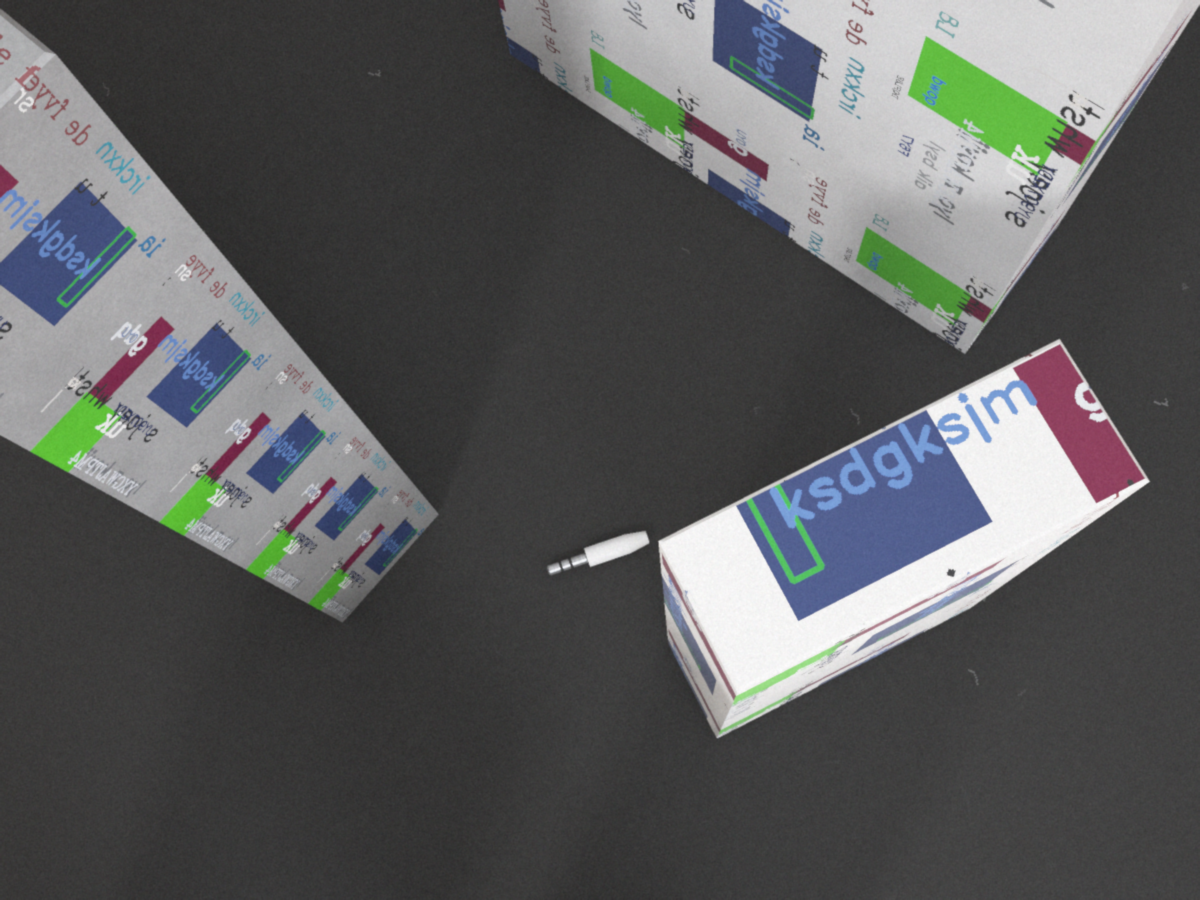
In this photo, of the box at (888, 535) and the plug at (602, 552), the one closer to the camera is the box.
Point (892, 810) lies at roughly 43.8 centimeters from the camera.
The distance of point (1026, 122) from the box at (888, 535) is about 12.3 centimeters.
